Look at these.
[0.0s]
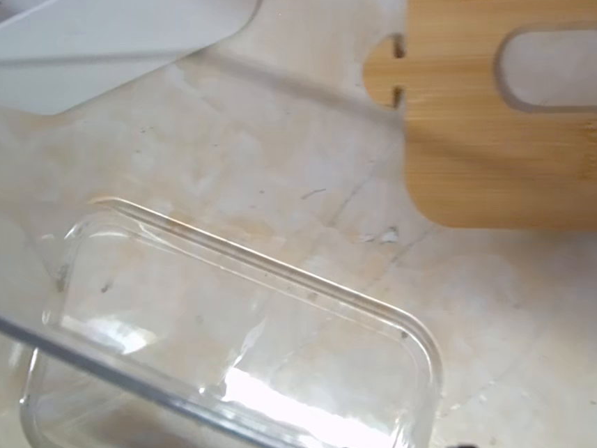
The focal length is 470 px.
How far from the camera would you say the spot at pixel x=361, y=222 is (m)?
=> 0.186
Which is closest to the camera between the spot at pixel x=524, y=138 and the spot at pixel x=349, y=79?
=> spot at pixel x=524, y=138
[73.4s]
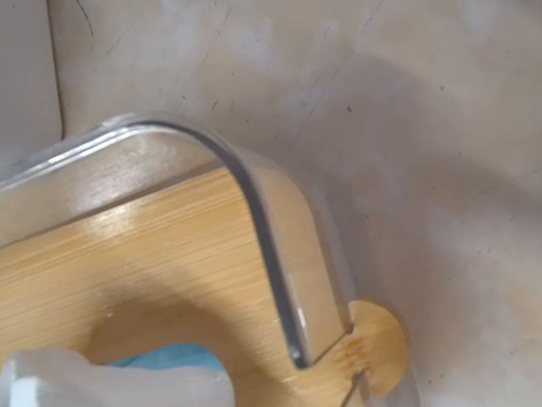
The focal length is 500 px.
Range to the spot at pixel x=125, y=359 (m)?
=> 0.164
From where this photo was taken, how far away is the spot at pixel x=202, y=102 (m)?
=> 0.222
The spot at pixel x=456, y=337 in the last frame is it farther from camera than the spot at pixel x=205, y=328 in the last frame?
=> Yep
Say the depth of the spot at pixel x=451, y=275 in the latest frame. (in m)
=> 0.180
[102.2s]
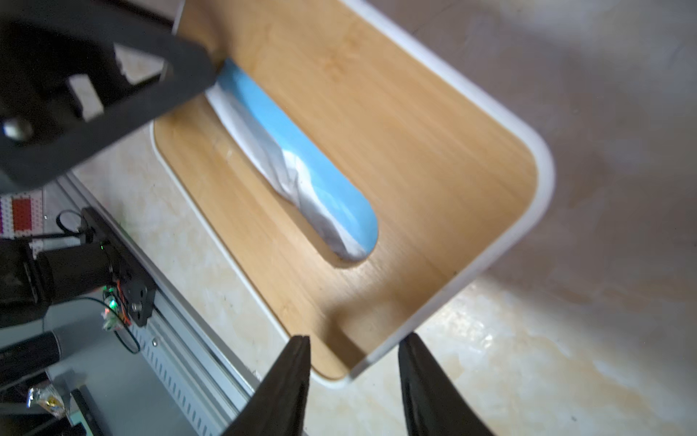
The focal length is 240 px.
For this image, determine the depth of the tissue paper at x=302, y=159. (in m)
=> 0.108
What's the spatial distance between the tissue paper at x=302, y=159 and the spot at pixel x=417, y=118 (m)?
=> 0.052
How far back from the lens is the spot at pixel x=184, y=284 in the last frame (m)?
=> 0.278
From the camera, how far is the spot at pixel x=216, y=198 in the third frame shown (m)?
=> 0.126
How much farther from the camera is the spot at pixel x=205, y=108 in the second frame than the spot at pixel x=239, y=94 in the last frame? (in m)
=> 0.106
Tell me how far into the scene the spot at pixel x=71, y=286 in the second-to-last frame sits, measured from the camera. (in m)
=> 0.170
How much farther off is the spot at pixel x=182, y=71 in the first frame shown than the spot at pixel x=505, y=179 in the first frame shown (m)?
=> 0.053
